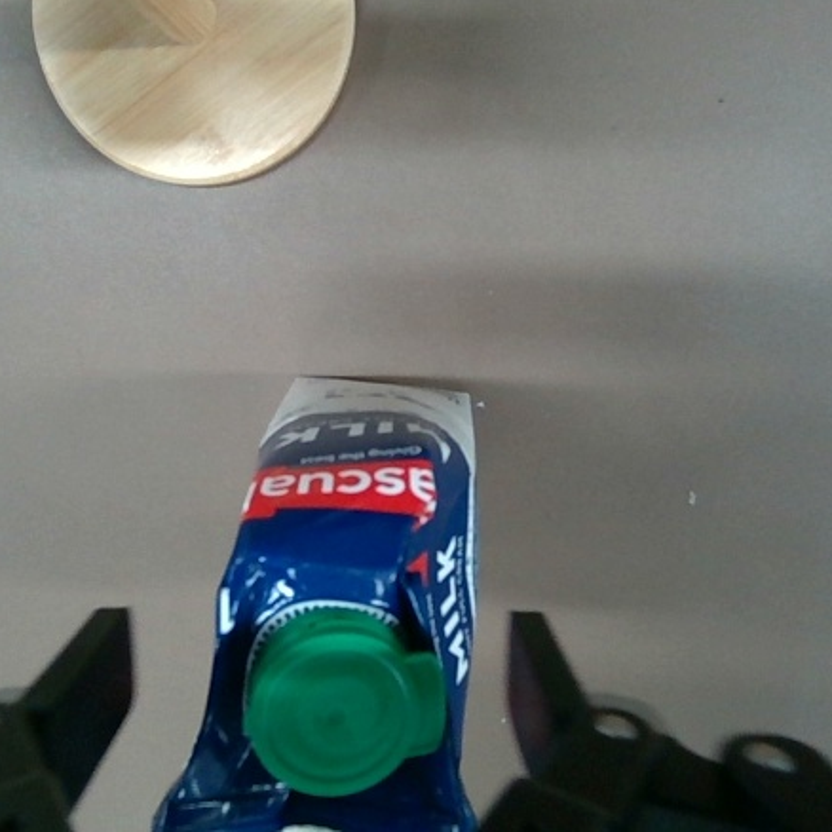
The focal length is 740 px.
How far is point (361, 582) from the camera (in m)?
0.134
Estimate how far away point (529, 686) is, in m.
0.133
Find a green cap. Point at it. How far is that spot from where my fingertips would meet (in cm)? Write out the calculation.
Where the fingertips would meet: pixel (318, 662), depth ≈ 16.4 cm
Green cap: pixel (348, 703), depth ≈ 12.5 cm
Ahead = object depth - fingertip depth = 12.5 - 16.4 = -3.9 cm
Right of the fingertips ≈ 0.8 cm
Down from the fingertips ≈ -0.8 cm
Straight-line distance = sqrt(ahead^2 + right^2 + down^2) = sqrt((-3.9)^2 + 0.8^2 + (-0.8)^2) = 4.1 cm
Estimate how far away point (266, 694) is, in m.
0.125
